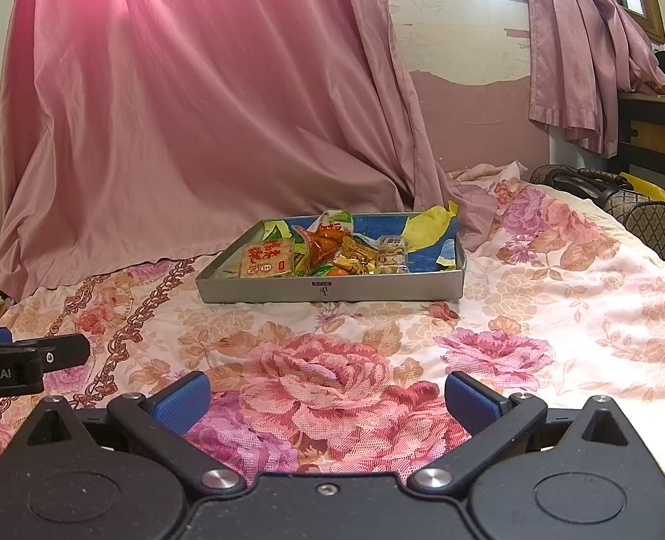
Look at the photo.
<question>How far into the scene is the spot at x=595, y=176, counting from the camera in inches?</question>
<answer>22.6</answer>
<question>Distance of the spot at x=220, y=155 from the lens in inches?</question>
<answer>24.7</answer>
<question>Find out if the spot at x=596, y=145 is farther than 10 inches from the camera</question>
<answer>Yes</answer>
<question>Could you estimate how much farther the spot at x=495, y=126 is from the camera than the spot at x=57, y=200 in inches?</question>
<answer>5.6</answer>
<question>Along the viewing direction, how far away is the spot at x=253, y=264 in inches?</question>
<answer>19.6</answer>
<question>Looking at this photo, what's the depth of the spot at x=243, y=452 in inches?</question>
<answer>10.0</answer>
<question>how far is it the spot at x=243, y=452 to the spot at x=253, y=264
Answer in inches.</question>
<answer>11.4</answer>
